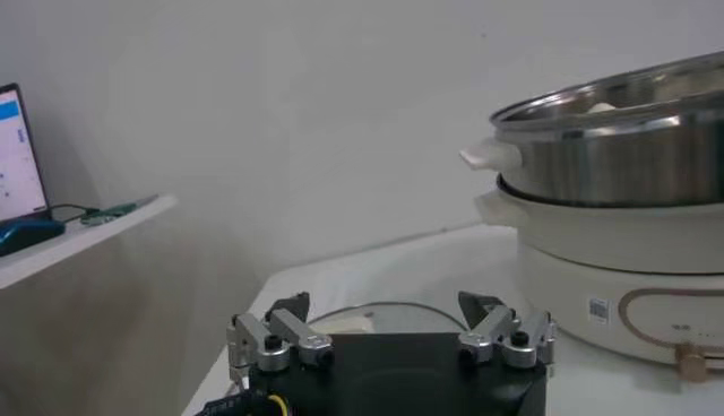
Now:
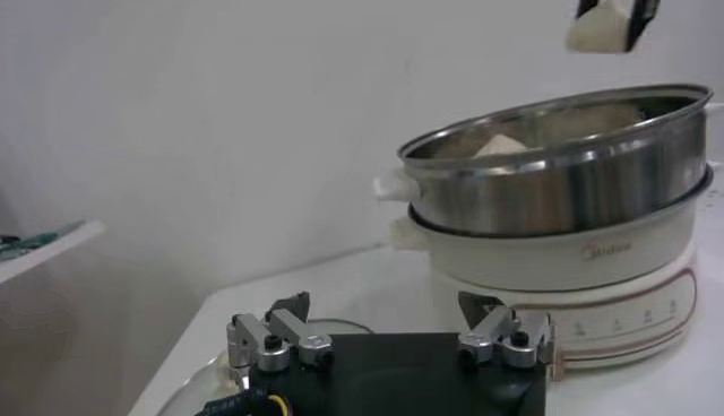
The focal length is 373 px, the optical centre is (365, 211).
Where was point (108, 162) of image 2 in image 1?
[181, 138]
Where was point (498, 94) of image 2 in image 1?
[587, 67]
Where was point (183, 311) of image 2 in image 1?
[246, 289]
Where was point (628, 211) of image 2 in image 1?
out of view
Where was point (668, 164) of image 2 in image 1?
out of view
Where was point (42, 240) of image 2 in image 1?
[123, 209]
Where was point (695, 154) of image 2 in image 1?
out of view
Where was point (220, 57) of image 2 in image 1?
[291, 31]
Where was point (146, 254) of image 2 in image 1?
[213, 231]
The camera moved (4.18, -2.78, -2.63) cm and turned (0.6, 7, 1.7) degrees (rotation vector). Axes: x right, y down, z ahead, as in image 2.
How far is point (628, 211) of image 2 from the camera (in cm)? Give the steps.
Match in image 1: out of view, so can't triangulate
Estimated depth: about 28.4 cm
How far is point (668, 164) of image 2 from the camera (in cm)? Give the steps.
Match in image 1: out of view, so can't triangulate
Estimated depth: about 27.8 cm
